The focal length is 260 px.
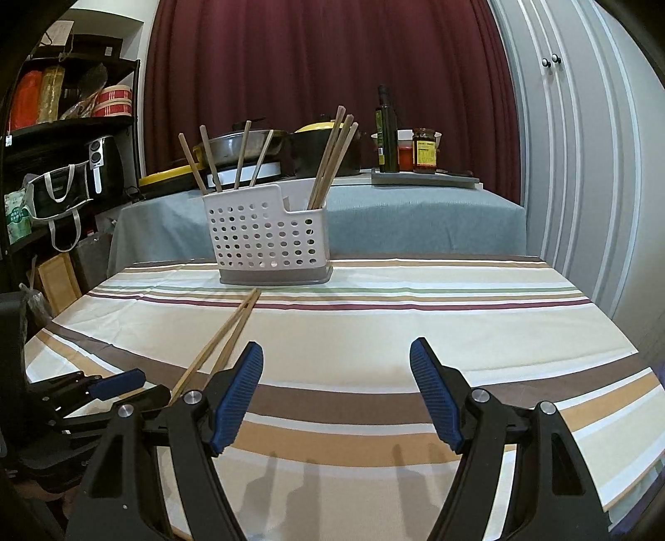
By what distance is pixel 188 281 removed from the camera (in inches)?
16.26

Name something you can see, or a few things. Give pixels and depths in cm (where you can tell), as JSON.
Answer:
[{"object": "heavy maroon curtain", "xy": [324, 63], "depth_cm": 78.2}, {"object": "pan", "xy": [237, 146]}]

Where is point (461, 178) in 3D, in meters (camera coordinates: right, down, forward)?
(0.309, -0.253, 0.540)

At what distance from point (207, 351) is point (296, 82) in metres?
1.156

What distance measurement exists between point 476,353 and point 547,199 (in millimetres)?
890

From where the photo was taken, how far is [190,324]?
0.930 feet

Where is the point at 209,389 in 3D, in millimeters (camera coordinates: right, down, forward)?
(-46, 40, 79)

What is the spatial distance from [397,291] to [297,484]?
0.849 feet

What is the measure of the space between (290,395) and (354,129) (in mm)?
266

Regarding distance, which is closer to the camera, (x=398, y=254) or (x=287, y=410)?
(x=287, y=410)

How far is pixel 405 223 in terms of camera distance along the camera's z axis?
0.536 meters

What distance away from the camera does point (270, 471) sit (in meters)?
0.125

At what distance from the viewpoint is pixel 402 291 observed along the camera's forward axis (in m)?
0.326

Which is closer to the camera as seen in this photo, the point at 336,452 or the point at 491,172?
the point at 336,452

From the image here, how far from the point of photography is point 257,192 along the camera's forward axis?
0.315 metres

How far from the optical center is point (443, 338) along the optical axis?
0.761 feet

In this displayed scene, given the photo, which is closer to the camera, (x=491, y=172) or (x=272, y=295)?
(x=272, y=295)

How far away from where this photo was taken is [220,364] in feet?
0.711
